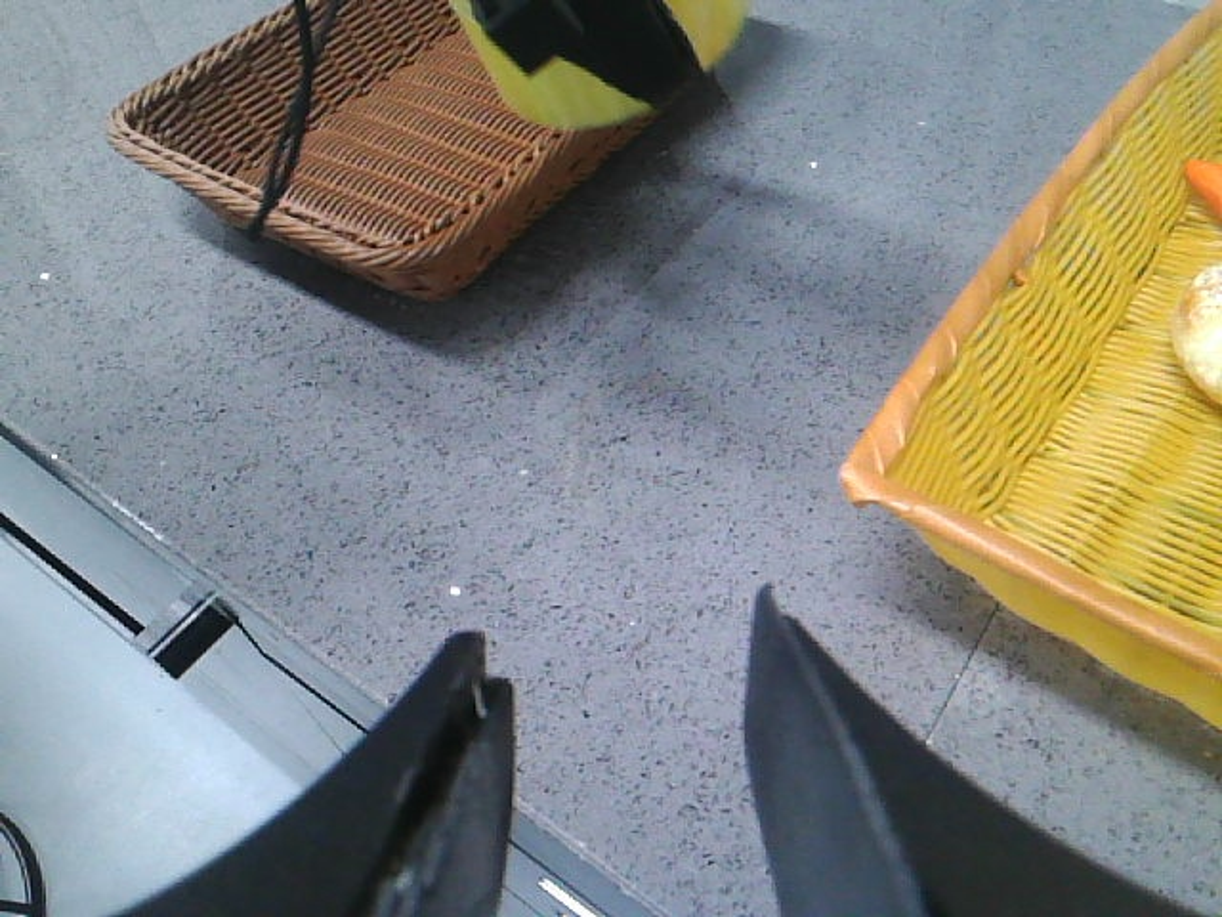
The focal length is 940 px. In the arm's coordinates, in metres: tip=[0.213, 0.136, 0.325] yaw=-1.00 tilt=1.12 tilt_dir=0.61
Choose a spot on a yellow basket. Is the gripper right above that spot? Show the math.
Yellow basket: at (1070, 461)
Spot straight below the gripper: below the image
Error right in the image ≈ 0.160 m
Error up in the image ≈ 0.188 m
Image right, in the arm's axes = (cos(yaw), sin(yaw)) = (cos(-1.00), sin(-1.00)) = (0.540, -0.841)
Image up, in the arm's axes = (-sin(yaw), cos(yaw)) = (0.841, 0.540)
Move = error right * image right + error up * image up = 0.160 * (0.540, -0.841) + 0.188 * (0.841, 0.540) = (0.245, -0.033) m
Goal = tip + move = (0.213, 0.136) + (0.245, -0.033) = (0.458, 0.103) m
Distance to move = sqrt(0.245^2 + (-0.033)^2) = 0.247 m
Lined up (within 0.02 m)? 0.247 >= 0.02, so no
